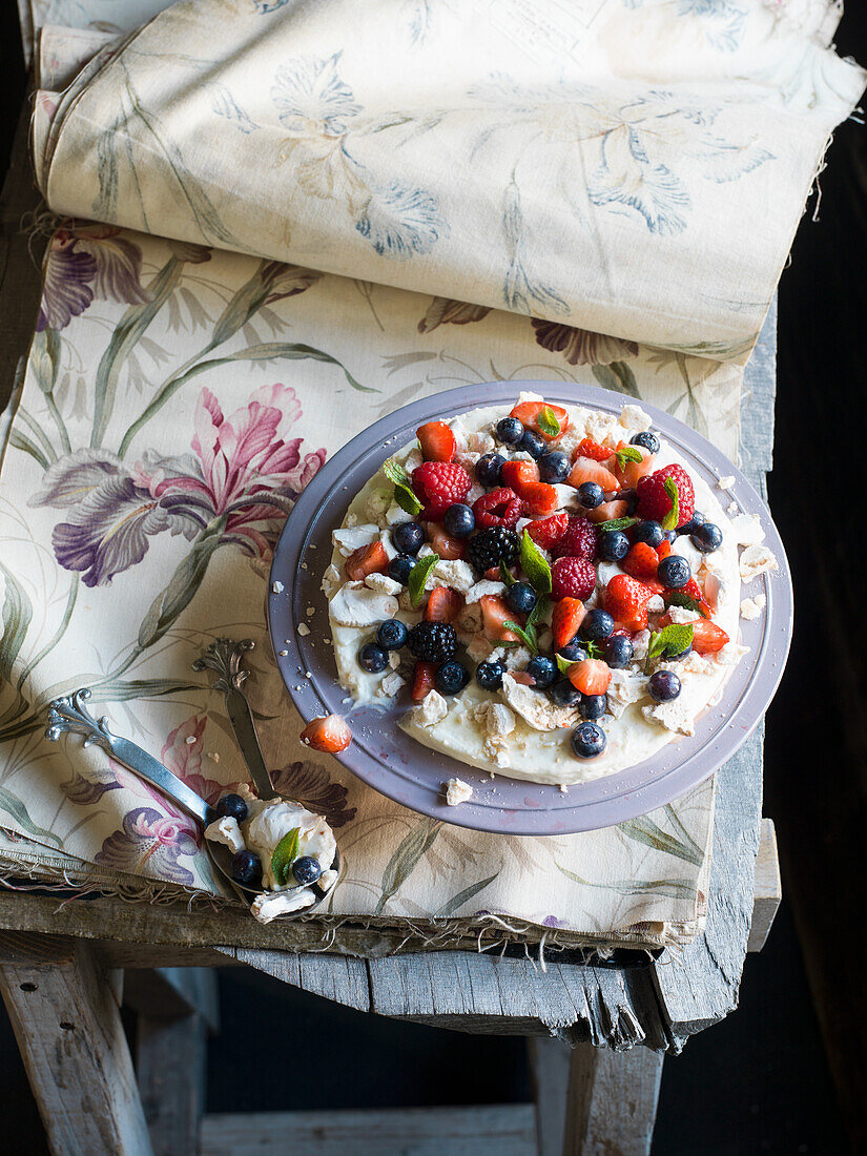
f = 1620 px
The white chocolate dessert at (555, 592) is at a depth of 0.76 m.
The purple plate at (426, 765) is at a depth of 0.76 m.
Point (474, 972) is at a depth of 0.82 m.
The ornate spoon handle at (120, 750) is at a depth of 0.80 m.
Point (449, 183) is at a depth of 0.90 m.
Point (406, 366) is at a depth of 0.93 m.
